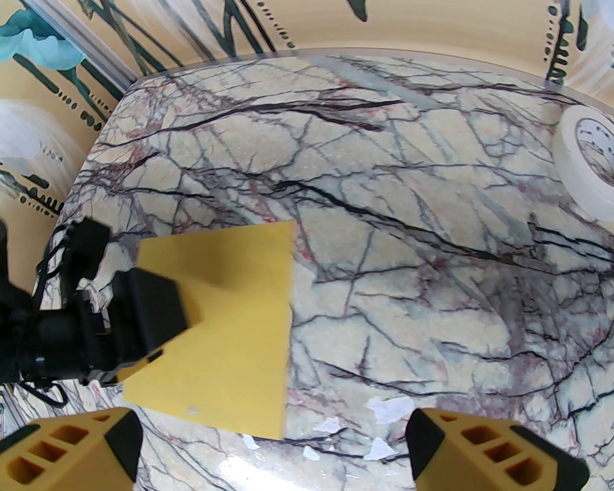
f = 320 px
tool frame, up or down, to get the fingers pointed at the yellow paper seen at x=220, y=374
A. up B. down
B. down

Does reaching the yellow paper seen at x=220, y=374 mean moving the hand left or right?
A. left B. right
A. left

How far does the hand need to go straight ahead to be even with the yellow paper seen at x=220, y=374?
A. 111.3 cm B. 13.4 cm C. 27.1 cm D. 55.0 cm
B. 13.4 cm

